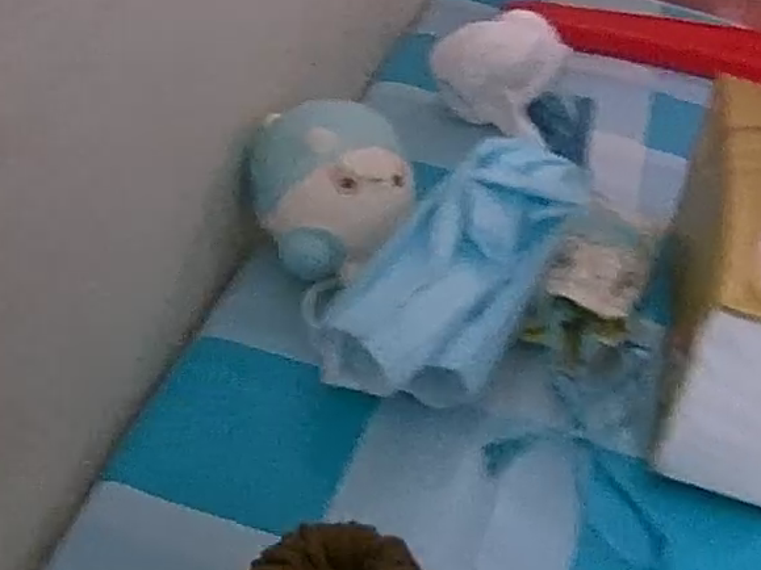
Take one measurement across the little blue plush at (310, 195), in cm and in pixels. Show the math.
Real size ≈ 4.4 cm
Edges: (256, 219), (403, 155)
Apparent size = √((403 − 256)² + (219 − 155)²) = 160 px
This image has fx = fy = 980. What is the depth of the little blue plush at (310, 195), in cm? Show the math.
Distance = focal length × real size / apparent size = 980 × 4.4 / 160 = 26.9 cm
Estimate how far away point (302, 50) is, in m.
0.29
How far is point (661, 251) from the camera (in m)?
0.31
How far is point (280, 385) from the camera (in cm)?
25.3
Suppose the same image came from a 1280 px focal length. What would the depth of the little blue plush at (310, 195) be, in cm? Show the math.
Distance = focal length × real size / apparent size = 1280 × 4.4 / 160 = 35.2 cm
